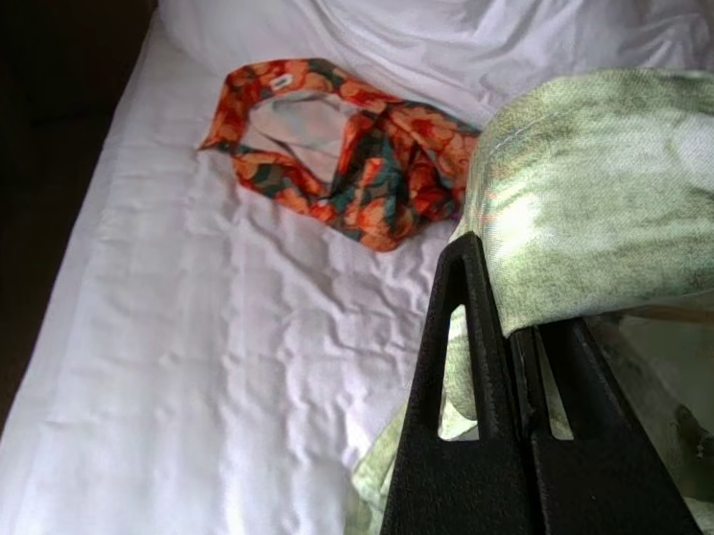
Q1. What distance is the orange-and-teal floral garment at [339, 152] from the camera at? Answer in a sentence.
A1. In camera coordinates, the orange-and-teal floral garment at [339, 152] has a depth of 867 millimeters.

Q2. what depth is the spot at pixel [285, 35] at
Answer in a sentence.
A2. The depth of the spot at pixel [285, 35] is 982 millimeters.

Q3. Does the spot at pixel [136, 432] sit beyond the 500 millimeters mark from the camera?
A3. Yep

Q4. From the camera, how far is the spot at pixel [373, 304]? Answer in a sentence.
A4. The distance between the camera and the spot at pixel [373, 304] comes out to 783 millimeters.

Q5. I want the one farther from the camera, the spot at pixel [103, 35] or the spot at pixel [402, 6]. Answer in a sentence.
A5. Out of the spot at pixel [103, 35] and the spot at pixel [402, 6], the one further from the camera is the spot at pixel [103, 35].

